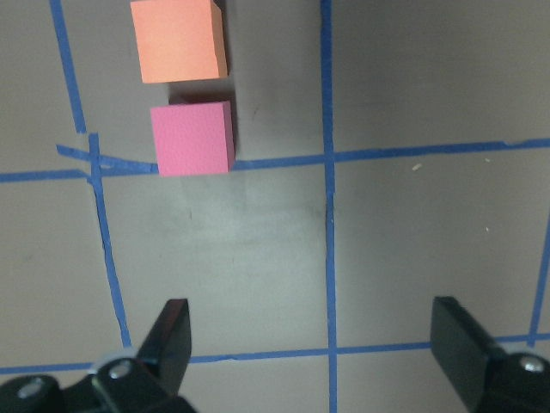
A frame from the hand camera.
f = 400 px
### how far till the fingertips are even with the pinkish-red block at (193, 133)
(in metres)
0.193

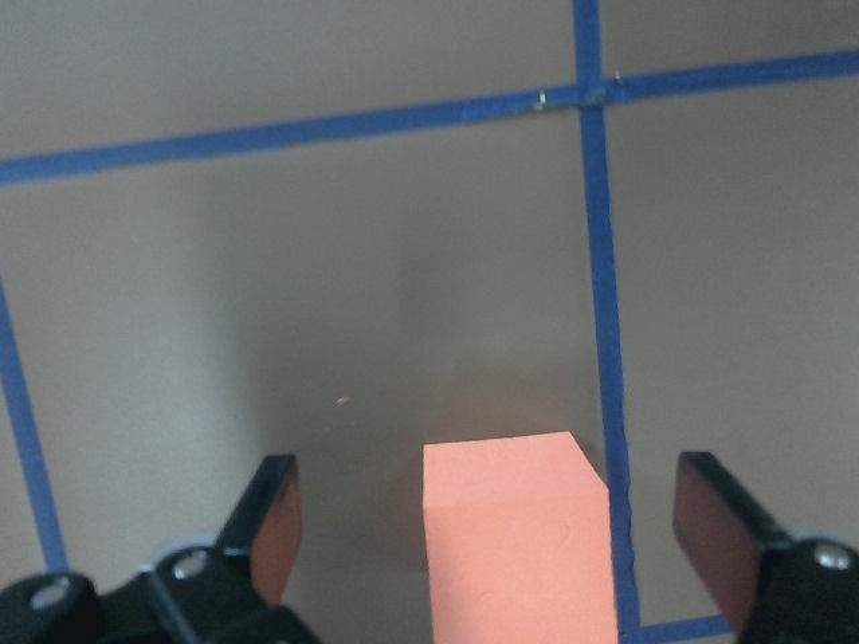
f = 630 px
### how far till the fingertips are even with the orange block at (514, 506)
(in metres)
0.038

